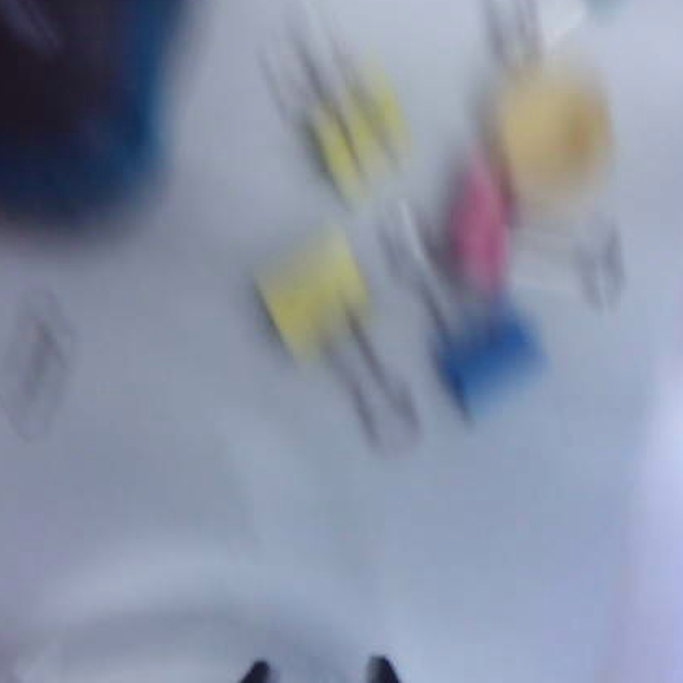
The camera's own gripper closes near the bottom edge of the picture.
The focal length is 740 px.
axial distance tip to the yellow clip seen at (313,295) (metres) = 0.111
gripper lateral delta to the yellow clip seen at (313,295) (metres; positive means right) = -0.013
